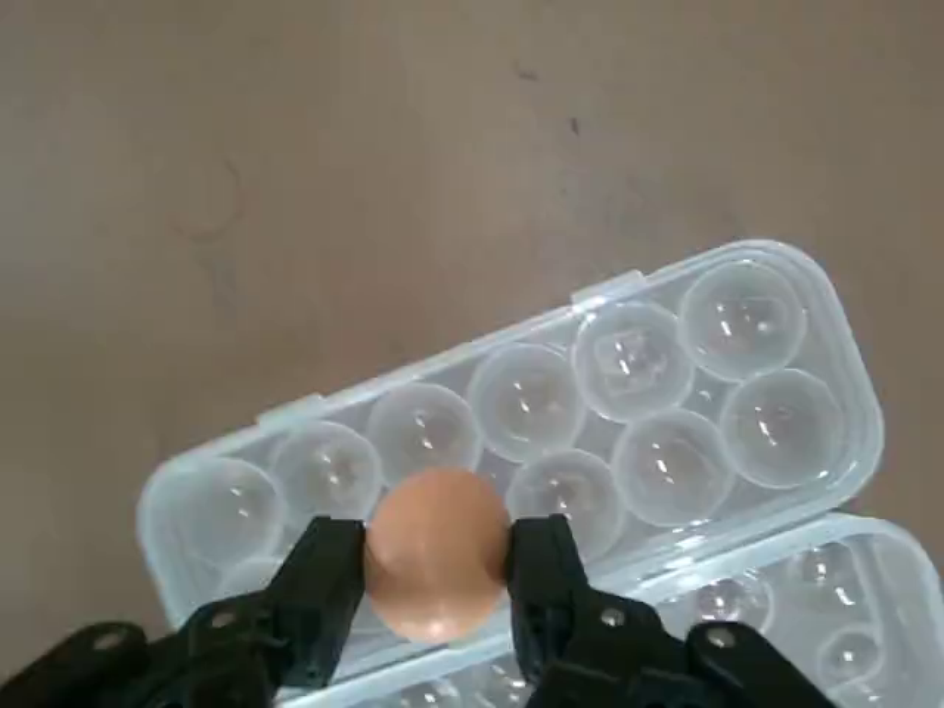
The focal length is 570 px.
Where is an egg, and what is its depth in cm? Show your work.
Location: (437, 531)
Edge pixels: (427, 640), (444, 468)
Size in the image = sqrt((444 - 427)^2 + (640 - 468)^2) = 173 px
Actual size ≈ 4.0 cm
Depth = focal length * actual size / size in the image = 570 * 4.0 / 173 = 13.2 cm
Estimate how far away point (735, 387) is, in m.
0.242
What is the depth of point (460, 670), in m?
0.251
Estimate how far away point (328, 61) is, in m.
0.280
